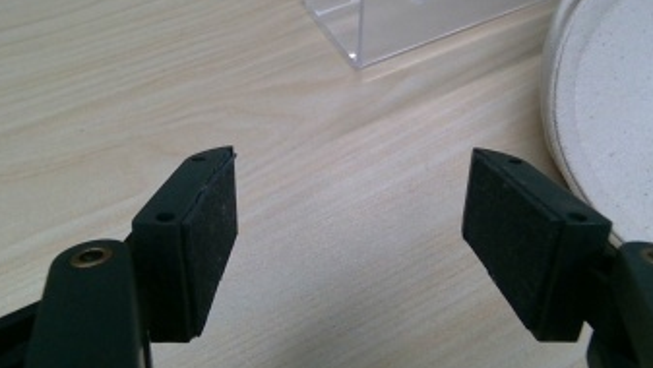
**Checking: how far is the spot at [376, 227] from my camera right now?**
about 0.155 meters

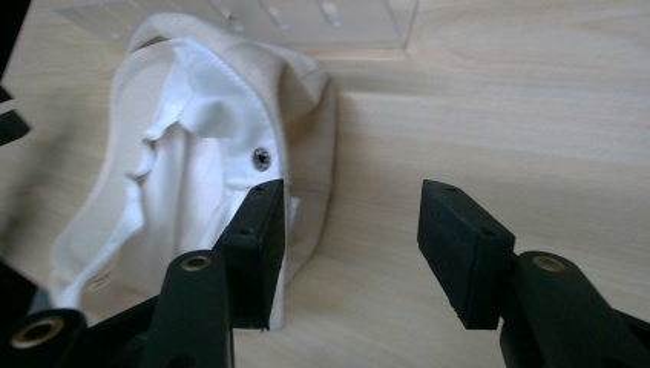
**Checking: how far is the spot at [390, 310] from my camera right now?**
about 0.178 meters

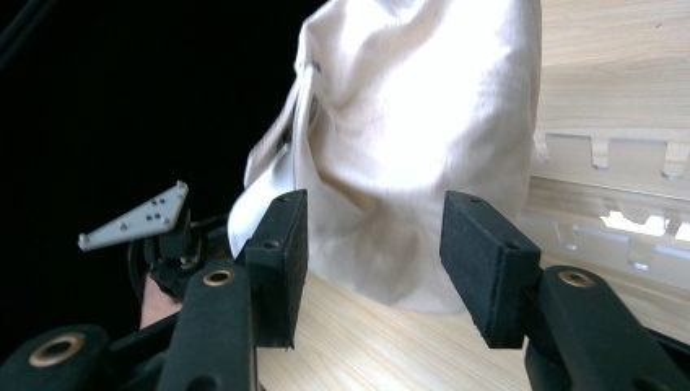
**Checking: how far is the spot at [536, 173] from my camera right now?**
about 0.306 meters

